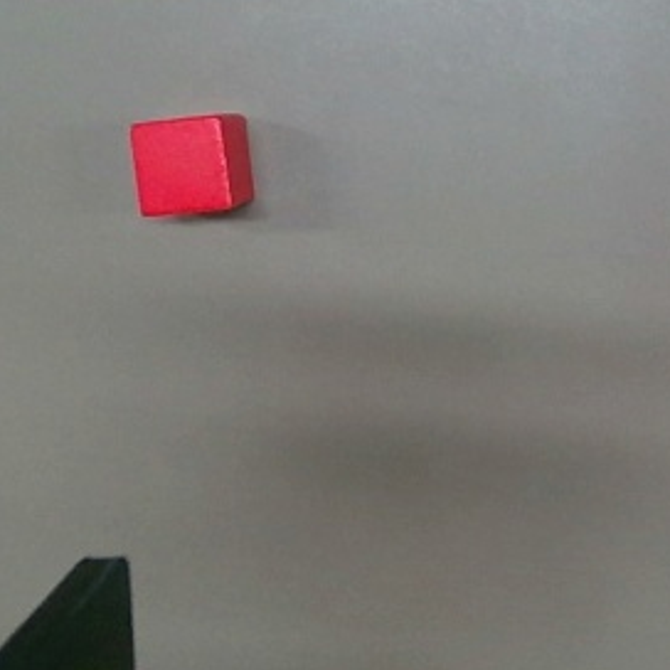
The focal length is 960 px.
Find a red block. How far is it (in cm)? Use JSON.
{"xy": [190, 161], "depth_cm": 49.5}
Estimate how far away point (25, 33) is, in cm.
53.4
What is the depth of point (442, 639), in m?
0.574
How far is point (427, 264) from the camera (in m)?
0.548
